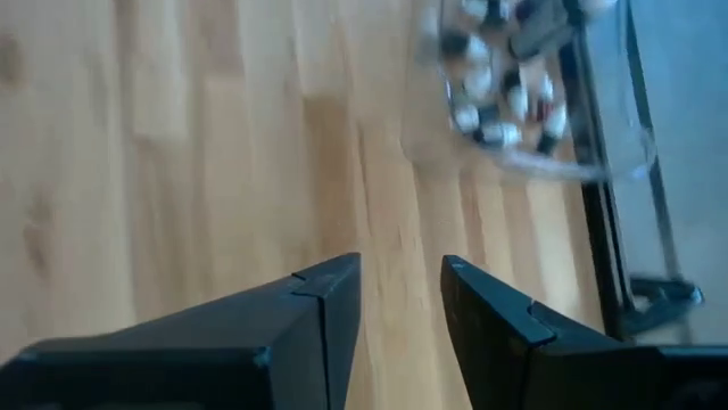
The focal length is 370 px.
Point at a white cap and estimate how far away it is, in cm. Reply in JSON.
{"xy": [479, 78], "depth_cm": 34.2}
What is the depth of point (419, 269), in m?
0.309
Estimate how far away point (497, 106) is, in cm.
34.5
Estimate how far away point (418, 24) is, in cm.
32.8
